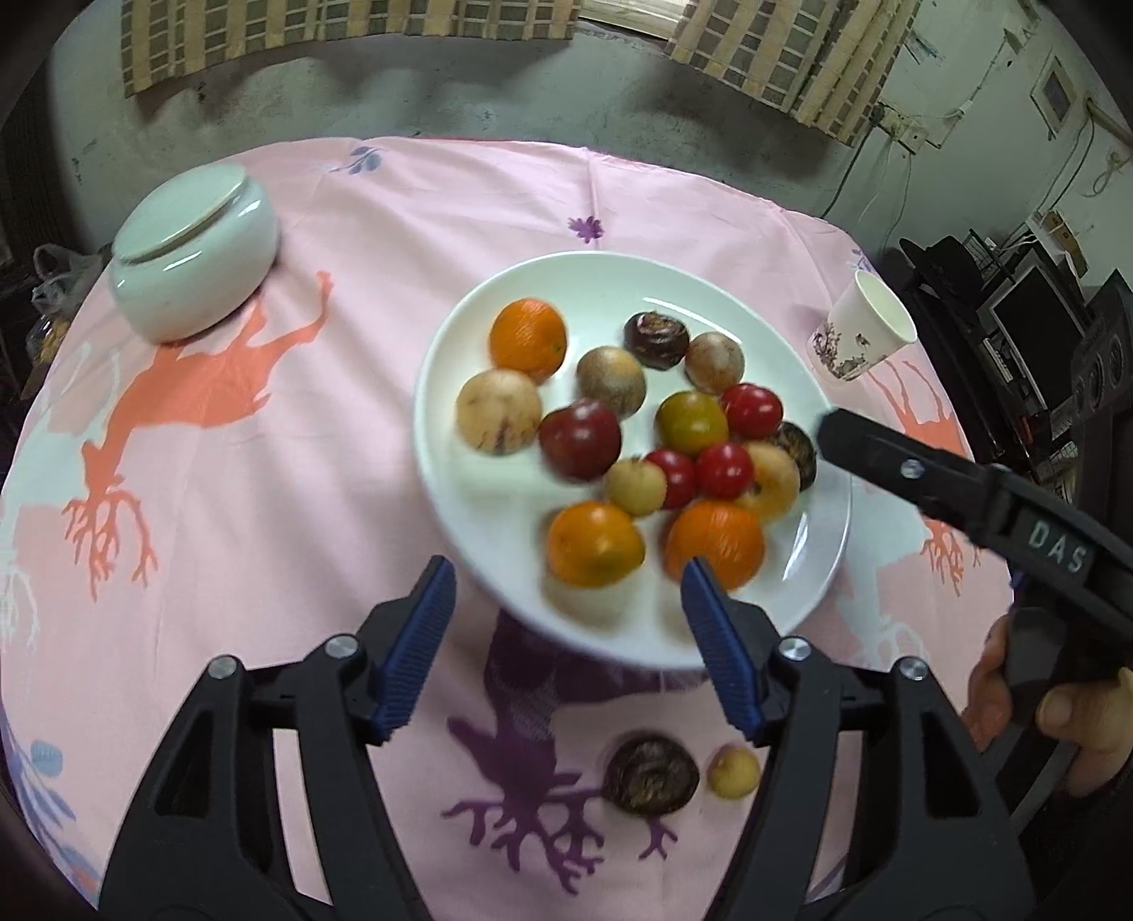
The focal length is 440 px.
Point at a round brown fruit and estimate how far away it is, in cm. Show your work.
Location: (611, 375)
Edges: (581, 359), (644, 397)
Size in pixels = sqrt((644 - 581)^2 + (397 - 359)^2) = 74 px
True size: about 3.9 cm
Depth = focal length * true size / size in pixels = 440 * 3.9 / 74 = 23.2 cm
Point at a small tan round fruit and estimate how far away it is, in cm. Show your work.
Location: (497, 404)
Edges: (456, 412), (542, 412)
Size in pixels = 542 - 456 = 86 px
True size: about 4.0 cm
Depth = focal length * true size / size in pixels = 440 * 4.0 / 86 = 20.5 cm
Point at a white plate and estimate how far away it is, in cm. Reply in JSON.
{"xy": [497, 506], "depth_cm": 20.5}
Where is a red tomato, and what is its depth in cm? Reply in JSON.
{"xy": [753, 411], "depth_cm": 21.4}
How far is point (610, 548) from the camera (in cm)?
17.6
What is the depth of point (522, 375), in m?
0.22
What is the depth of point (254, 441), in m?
0.19
